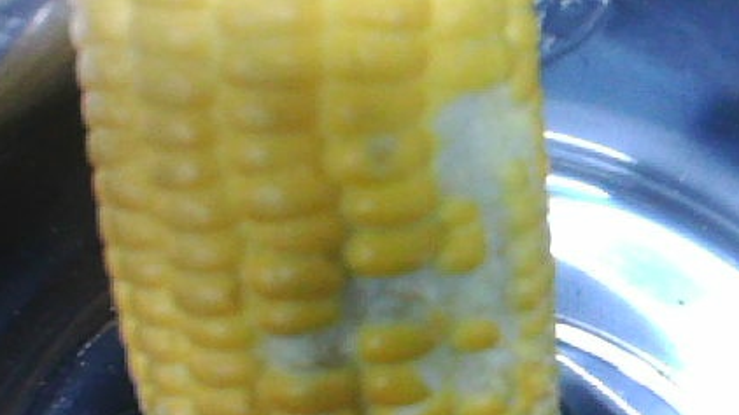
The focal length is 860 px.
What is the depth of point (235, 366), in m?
0.081
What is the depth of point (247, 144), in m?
0.073
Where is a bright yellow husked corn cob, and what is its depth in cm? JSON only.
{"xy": [305, 41], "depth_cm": 7.0}
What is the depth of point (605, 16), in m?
0.135
